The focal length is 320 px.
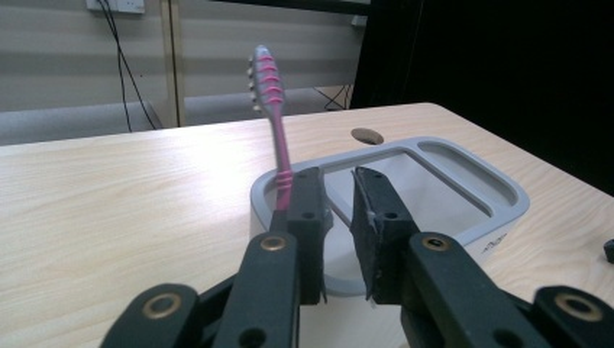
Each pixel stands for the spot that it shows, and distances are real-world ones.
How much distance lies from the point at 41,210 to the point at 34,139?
1317 millimetres

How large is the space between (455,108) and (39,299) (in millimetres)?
1500

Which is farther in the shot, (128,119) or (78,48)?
(128,119)

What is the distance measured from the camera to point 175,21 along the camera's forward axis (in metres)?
1.18

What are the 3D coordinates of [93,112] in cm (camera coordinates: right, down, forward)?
(-88.1, -25.5, 128.5)

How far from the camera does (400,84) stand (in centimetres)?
155.9

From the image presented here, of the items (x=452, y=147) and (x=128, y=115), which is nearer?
(x=452, y=147)

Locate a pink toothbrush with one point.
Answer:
(271, 93)

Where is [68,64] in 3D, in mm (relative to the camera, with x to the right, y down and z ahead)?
(-825, -380, 1078)

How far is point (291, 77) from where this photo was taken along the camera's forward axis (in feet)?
5.41

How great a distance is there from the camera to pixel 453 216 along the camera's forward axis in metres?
0.18

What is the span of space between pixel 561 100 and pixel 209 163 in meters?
1.22

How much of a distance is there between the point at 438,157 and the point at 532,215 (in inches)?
9.50

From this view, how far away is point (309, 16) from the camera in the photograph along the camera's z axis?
4.921 ft

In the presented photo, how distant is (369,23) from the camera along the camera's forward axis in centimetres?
126.5

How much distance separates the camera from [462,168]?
0.20m

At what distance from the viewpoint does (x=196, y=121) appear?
156.7 centimetres

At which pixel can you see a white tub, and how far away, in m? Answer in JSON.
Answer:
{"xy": [500, 190], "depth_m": 0.187}

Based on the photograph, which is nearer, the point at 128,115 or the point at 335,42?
the point at 128,115
